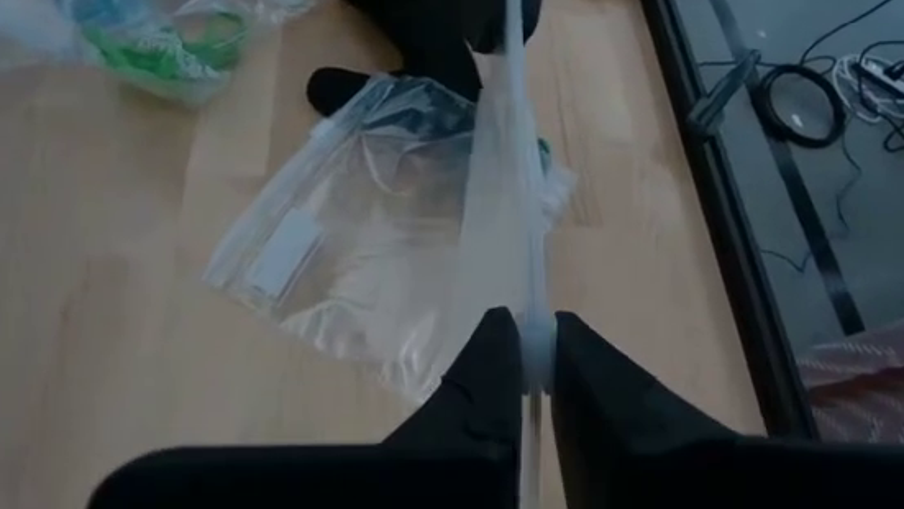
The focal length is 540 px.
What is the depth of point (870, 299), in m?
1.369
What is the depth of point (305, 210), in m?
0.312
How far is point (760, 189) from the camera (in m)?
1.440
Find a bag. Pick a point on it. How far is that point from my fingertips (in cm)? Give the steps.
Where the fingertips would meet: at (528, 331), depth ~ 10.9 cm
Bag: at (333, 256), depth ~ 30.5 cm
Forward = object depth - fingertip depth = 30.5 - 10.9 = 19.6 cm
Right of the fingertips ~ -9.2 cm
Down from the fingertips ~ -0.9 cm
Distance = sqrt(forward**2 + right**2 + down**2) = sqrt(19.6**2 + (-9.2)**2 + (-0.9)**2) = 21.7 cm
